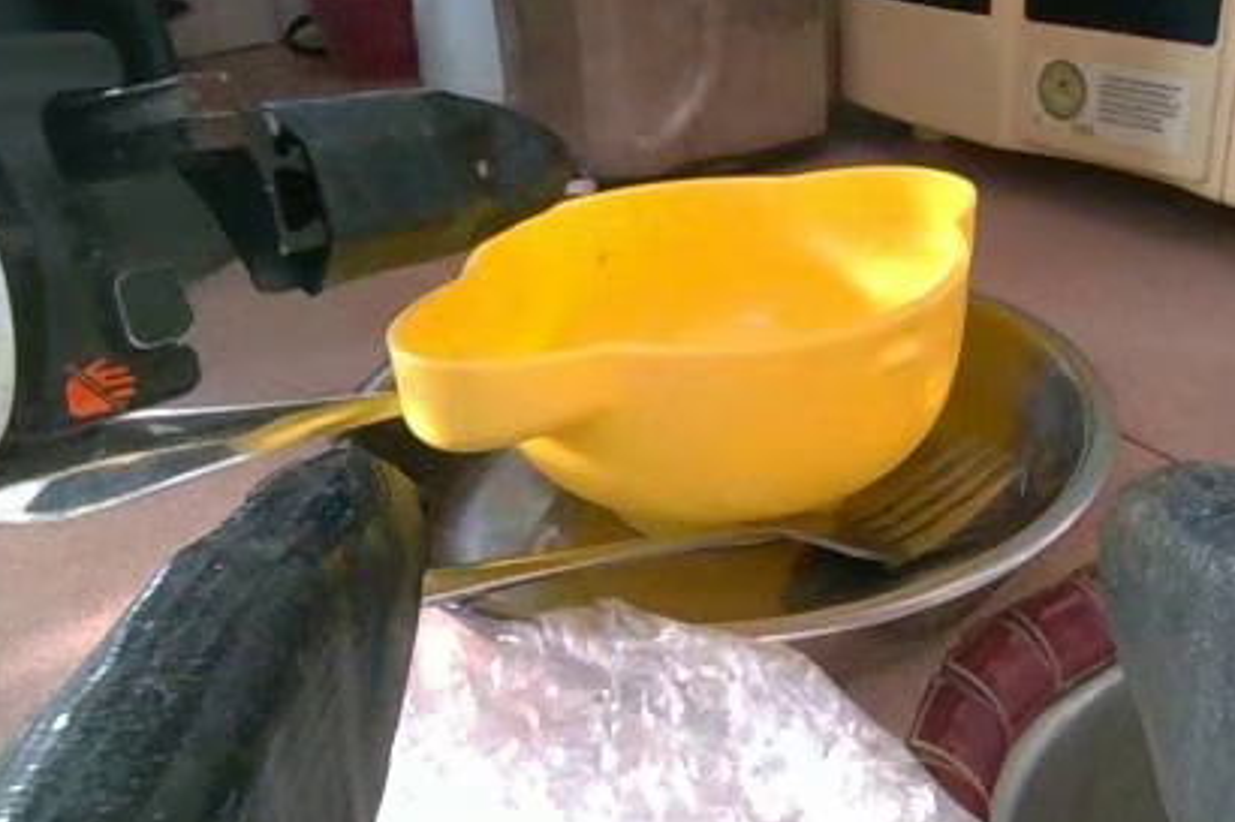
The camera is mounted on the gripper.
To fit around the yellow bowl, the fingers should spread 108 mm.
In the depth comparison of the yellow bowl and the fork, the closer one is the yellow bowl.
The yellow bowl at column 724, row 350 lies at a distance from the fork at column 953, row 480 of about 71 mm.
